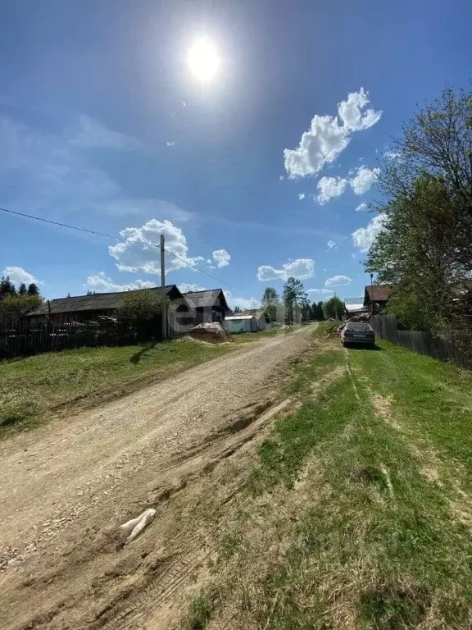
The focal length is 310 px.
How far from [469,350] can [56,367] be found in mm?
14256

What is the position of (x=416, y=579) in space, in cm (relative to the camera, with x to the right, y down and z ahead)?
(134, 196, 232)

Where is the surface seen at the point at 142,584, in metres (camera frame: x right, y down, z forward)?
(-0.76, 2.19, 2.54)

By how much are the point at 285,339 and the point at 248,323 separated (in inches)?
672

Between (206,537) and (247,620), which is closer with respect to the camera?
(247,620)

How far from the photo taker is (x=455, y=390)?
7.92 meters

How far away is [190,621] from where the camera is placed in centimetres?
220

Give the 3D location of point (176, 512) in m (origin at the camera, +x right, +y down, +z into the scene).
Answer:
(-0.66, 2.19, 3.48)

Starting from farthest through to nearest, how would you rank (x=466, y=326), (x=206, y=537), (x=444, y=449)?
(x=466, y=326)
(x=444, y=449)
(x=206, y=537)

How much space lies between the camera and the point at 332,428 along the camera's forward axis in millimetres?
5508

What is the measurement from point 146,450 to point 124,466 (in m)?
0.52

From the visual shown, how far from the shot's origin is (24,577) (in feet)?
8.91

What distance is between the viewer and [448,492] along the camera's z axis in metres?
3.53

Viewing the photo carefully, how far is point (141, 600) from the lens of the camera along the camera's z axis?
2396 mm

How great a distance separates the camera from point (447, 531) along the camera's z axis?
288 centimetres

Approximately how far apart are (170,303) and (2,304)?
107 feet

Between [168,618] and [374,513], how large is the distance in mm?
2069

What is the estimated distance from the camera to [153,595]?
2434 mm

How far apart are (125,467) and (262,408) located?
11.0 feet

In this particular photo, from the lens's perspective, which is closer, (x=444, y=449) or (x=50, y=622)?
(x=50, y=622)

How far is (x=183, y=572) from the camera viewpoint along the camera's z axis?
2623 millimetres

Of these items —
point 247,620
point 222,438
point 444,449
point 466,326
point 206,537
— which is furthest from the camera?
point 466,326
